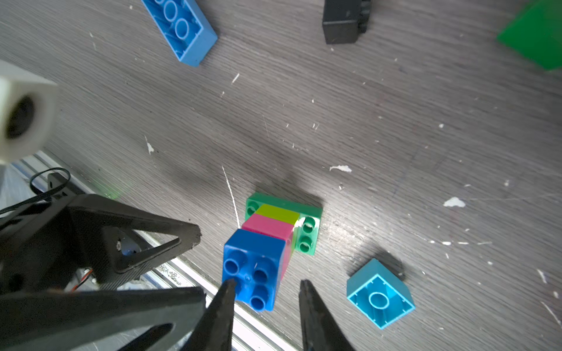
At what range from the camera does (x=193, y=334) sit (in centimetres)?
6.3

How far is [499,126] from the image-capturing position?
115 millimetres

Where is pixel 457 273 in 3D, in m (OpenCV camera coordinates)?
(0.133, 0.063, 0.139)

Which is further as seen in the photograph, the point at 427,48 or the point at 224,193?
the point at 224,193

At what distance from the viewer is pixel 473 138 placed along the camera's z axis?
0.394ft

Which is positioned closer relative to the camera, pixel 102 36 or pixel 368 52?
pixel 368 52

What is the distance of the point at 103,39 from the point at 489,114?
1.114 ft

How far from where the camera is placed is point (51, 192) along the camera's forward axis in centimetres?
28.4

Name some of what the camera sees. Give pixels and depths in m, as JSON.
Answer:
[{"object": "blue brick", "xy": [253, 263], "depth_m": 0.111}]

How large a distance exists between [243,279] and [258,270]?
1.2 cm

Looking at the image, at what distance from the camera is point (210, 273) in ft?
0.764

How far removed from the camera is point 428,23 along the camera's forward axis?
116 millimetres

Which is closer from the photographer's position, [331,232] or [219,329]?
[219,329]

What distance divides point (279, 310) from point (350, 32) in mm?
232

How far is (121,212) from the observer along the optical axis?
13.9 cm

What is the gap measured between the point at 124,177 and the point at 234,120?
17.7 centimetres

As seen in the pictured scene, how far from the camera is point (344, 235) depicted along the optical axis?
163 mm

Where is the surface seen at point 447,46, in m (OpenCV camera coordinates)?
(0.104, -0.071, 0.115)
